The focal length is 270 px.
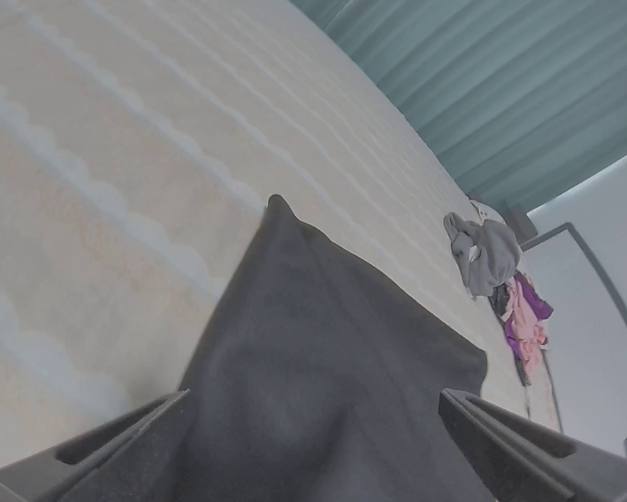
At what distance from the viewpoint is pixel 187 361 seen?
11.2 centimetres

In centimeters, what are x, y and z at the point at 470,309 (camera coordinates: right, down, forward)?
(28.1, 10.2, 43.0)

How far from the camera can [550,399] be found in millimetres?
725

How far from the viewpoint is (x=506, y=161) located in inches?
55.62

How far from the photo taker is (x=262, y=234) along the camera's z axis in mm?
180

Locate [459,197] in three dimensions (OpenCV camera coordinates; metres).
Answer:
(0.622, -0.235, 1.048)

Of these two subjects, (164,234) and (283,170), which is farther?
(283,170)

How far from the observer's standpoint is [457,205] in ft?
2.878

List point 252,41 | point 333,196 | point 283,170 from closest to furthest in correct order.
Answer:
point 283,170, point 333,196, point 252,41

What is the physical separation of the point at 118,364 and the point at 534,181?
210.6cm

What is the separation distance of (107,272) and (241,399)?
0.086 metres

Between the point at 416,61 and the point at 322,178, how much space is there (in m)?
1.450

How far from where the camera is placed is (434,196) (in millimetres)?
656

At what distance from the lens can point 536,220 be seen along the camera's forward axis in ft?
4.755

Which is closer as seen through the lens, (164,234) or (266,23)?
(164,234)

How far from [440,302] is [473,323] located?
13.6 centimetres

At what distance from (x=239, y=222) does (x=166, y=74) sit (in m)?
0.159

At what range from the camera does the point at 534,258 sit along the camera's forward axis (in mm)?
1246

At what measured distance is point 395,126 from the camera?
784 mm

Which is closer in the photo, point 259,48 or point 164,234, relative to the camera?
point 164,234

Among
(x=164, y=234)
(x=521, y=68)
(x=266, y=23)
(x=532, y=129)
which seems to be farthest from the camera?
(x=532, y=129)

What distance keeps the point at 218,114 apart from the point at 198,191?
0.317 feet

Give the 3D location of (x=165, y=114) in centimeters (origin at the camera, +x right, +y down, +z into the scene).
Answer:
(-11.0, -10.3, 17.4)
